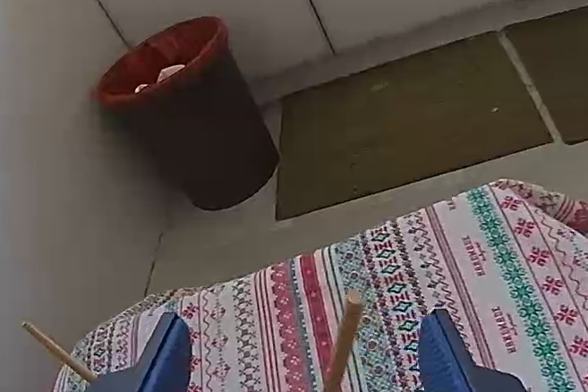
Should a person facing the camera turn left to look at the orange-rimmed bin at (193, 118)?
No.
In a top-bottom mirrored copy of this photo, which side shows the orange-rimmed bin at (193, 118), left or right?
Left.
